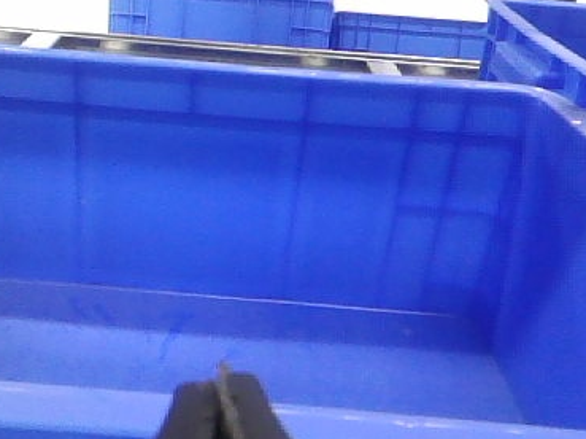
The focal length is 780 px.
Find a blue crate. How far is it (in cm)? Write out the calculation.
Location: (161, 3)
Edge pixels: (109, 0), (331, 17)
Size in pixels = √((331 - 109)² + (17 - 0)²) = 223 px
Physical size ≈ 39.5 cm
Depth = focal length × physical size / size in pixels = 780 × 39.5 / 223 = 138.2 cm
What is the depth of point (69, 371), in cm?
43.8
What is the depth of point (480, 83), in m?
0.460
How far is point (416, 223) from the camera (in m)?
0.487
